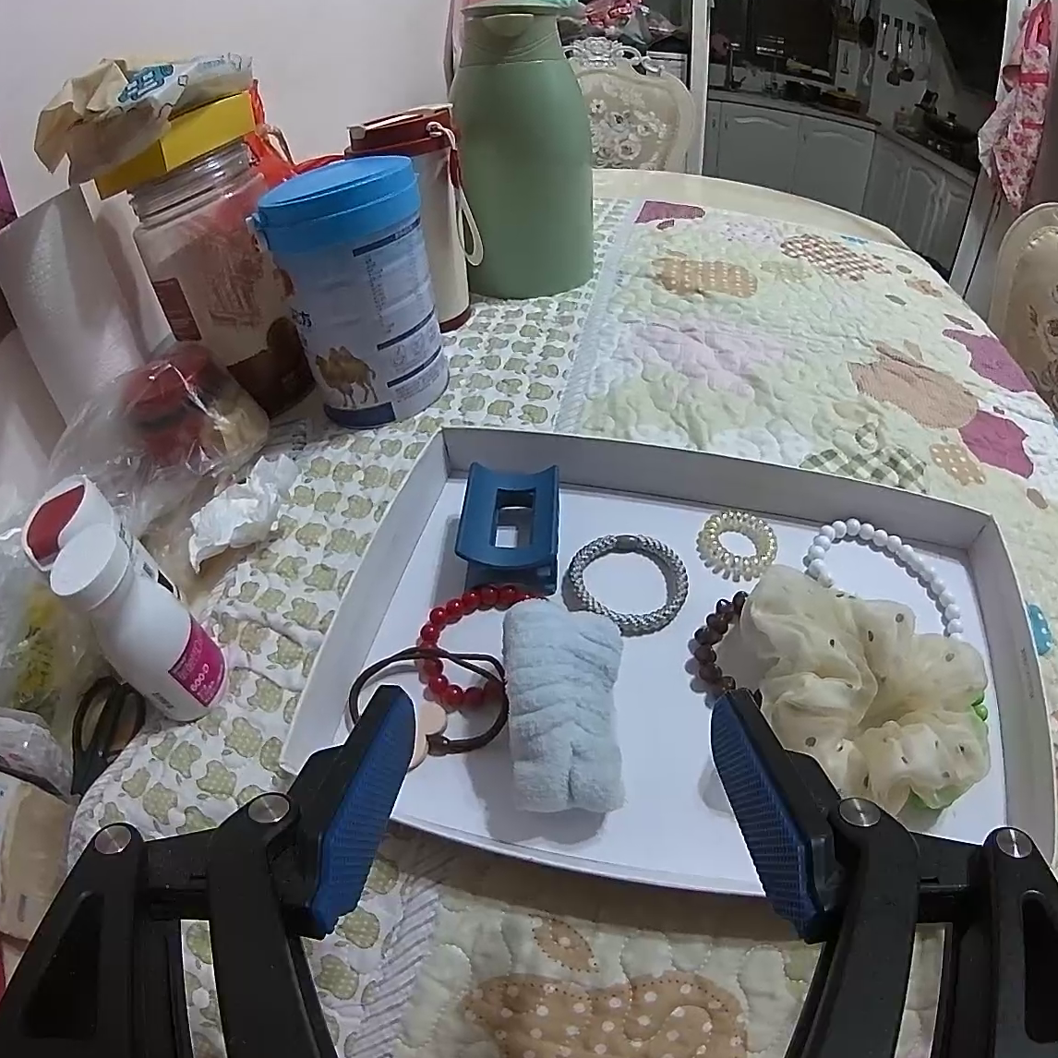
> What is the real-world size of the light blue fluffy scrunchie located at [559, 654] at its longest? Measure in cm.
I'd say 8.1 cm.
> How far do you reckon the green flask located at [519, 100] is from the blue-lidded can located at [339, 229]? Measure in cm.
Just about 22.0 cm.
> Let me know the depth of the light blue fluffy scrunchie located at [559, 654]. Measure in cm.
It's 21.3 cm away.
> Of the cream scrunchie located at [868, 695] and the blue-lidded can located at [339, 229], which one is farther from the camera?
the blue-lidded can
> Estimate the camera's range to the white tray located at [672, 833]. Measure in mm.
211 mm or so.
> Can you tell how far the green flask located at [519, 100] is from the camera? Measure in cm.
Its depth is about 34.3 cm.
